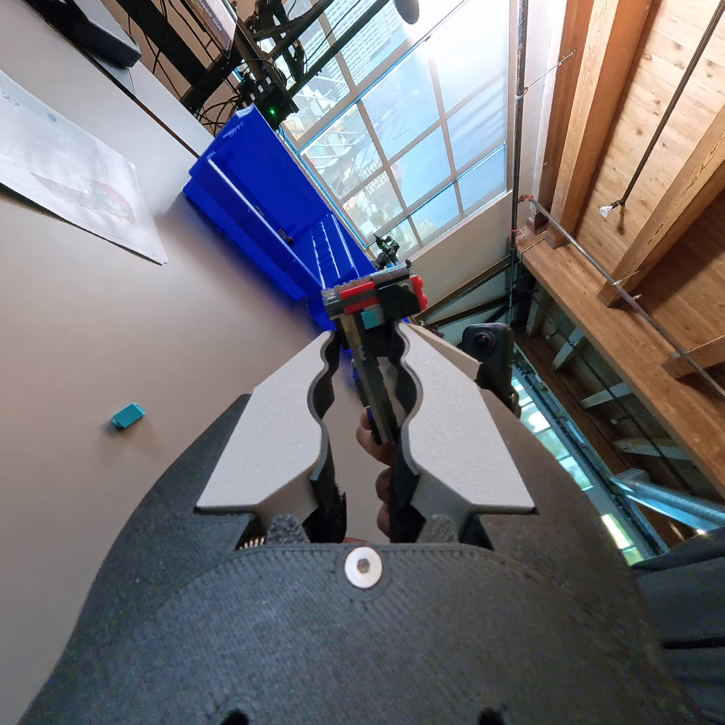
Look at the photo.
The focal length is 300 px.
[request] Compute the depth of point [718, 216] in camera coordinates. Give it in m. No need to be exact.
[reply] ~2.60 metres.
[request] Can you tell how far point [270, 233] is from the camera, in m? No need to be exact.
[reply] ~0.37 metres.
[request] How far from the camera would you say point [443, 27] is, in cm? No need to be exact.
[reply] ~242 centimetres.
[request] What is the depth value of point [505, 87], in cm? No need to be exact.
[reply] ~301 centimetres.
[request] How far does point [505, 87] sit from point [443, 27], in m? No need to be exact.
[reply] ~0.96 metres.
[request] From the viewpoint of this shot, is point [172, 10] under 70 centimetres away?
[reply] Nope.
